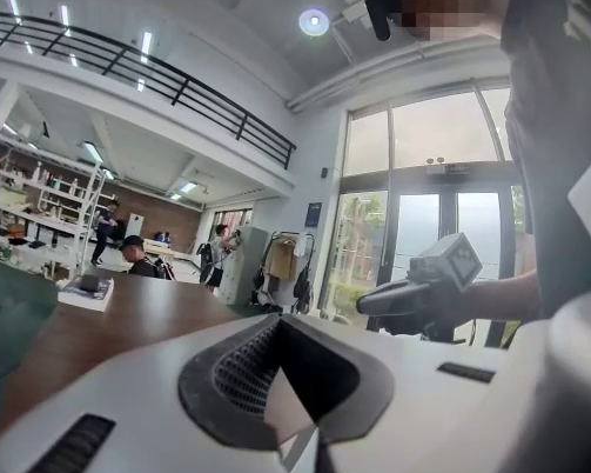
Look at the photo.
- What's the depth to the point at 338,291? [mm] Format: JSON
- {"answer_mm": 2873}
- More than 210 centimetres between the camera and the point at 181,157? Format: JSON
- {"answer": true}
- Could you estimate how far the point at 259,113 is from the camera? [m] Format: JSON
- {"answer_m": 3.243}
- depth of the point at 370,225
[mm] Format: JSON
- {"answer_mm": 2745}
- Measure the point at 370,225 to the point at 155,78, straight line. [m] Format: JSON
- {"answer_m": 4.315}
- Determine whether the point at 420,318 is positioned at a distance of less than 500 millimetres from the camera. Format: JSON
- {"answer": true}
